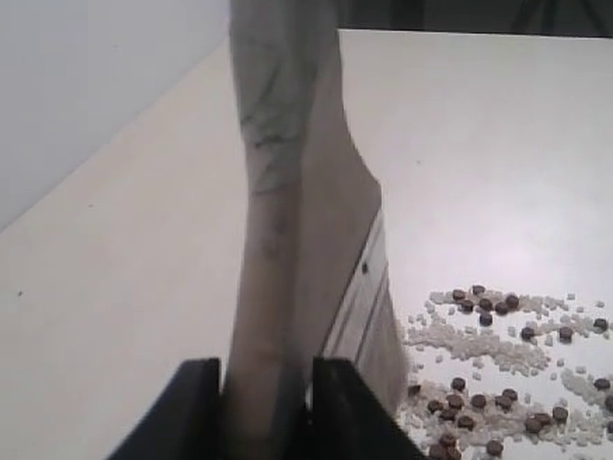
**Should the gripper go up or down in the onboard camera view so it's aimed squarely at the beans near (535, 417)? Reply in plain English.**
Go down to aim at the beans near (535, 417).

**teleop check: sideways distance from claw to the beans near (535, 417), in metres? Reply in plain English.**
0.132 m right or so.

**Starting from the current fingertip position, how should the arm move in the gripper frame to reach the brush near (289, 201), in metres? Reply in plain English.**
Go 0.002 m right, 0.035 m up and 0.009 m forward.

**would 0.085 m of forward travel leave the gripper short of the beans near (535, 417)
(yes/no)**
yes

